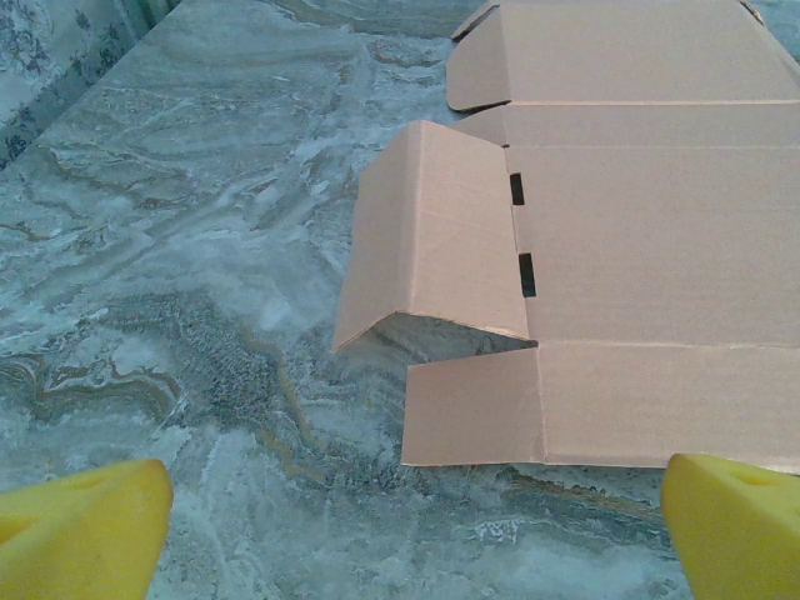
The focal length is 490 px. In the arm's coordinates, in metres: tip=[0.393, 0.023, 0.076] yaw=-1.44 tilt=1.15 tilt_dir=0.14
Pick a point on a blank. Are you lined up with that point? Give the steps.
Blank: at (638, 250)
Spot straight below the gripper: (419, 558)
Gap right in the image ≈ 0.082 m
Gap up in the image ≈ 0.097 m
Image right, in the arm's axes = (cos(yaw), sin(yaw)) = (cos(-1.44), sin(-1.44)) = (0.130, -0.991)
Image up, in the arm's axes = (-sin(yaw), cos(yaw)) = (0.991, 0.130)
Move = gap right × image right + gap up × image up = 0.082 × (0.130, -0.991) + 0.097 × (0.991, 0.130) = (0.107, -0.069) m
Target = tip + move = (0.393, 0.023) + (0.107, -0.069) = (0.500, -0.046) m
Distance to move = √(0.107² + (-0.069)²) = 0.127 m
Lined up (within 0.02 m)? 0.127 ≥ 0.02, so no
